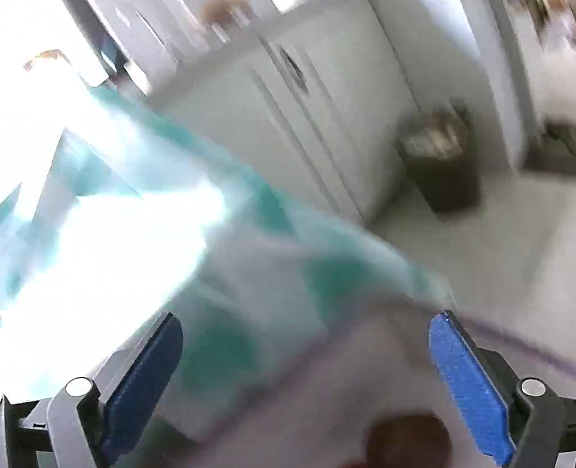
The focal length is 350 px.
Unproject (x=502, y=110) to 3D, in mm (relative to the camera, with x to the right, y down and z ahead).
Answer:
(679, -393, 896)

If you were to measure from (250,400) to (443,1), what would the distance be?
1040 millimetres

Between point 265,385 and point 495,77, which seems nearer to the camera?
point 265,385

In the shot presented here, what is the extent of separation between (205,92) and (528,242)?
3.033ft

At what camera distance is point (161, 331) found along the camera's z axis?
0.099m

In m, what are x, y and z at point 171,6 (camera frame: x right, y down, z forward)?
(-0.447, -0.840, 1.032)

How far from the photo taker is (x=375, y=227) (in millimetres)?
1152

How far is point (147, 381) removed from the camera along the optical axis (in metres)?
0.085

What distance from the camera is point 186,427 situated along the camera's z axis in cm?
22.1

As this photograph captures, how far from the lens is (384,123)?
1.051 m

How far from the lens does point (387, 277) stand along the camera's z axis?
10.26 inches

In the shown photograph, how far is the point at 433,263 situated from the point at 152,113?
33.58 inches

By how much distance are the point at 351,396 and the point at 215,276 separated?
0.178 meters

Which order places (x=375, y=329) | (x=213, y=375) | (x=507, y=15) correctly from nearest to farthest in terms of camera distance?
(x=213, y=375), (x=375, y=329), (x=507, y=15)

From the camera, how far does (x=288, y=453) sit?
26.2cm

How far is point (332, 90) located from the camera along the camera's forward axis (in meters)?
0.924

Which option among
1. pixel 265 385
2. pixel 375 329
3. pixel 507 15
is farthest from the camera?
pixel 507 15

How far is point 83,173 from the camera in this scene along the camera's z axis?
32.3 centimetres

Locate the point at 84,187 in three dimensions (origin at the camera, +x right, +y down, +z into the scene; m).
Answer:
(-0.220, -0.048, 0.324)

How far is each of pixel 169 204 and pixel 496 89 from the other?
1.042 metres

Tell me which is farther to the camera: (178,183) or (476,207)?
(476,207)

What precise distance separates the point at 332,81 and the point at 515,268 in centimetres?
72.3

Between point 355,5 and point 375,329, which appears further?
point 355,5
